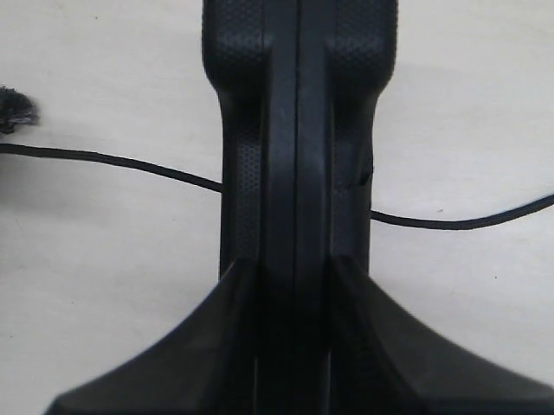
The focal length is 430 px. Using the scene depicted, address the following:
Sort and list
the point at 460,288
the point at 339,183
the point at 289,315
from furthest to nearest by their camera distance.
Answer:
the point at 460,288
the point at 339,183
the point at 289,315

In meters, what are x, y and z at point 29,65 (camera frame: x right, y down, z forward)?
(-0.199, -0.101, 0.349)

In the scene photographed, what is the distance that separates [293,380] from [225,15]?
0.335ft

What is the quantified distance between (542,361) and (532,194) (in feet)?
0.395

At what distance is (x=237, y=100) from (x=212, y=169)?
0.202m

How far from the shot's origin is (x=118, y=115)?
34.1 centimetres

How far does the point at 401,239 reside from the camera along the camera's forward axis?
32.0cm

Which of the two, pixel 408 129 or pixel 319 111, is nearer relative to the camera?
pixel 319 111

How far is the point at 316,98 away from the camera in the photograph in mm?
118

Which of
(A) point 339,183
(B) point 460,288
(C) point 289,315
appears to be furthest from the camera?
(B) point 460,288

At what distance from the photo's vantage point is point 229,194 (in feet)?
0.474

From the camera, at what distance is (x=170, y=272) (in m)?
0.332

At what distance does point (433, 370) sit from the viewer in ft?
0.204

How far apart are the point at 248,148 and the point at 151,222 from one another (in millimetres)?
214

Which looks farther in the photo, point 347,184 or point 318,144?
point 347,184

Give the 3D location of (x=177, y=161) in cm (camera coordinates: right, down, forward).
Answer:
(-7.8, -2.3, 33.6)

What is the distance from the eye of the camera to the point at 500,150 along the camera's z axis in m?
0.317

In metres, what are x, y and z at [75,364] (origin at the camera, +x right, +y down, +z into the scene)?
(-0.155, 0.136, 0.335)

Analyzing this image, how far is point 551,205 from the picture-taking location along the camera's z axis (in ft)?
1.020

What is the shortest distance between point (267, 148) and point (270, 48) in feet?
0.092

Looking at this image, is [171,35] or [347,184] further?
[171,35]

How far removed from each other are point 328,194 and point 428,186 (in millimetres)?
226

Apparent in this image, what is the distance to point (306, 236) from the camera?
0.377 ft
